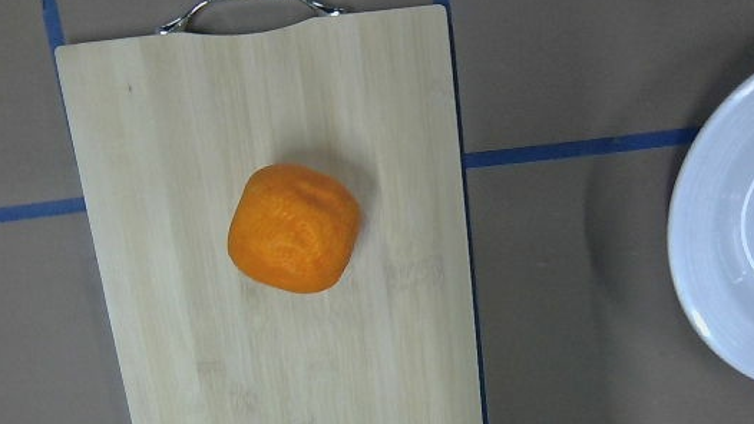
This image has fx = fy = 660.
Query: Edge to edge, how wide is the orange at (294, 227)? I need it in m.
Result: about 0.068 meters
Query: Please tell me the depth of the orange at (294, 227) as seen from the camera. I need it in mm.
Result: about 366 millimeters
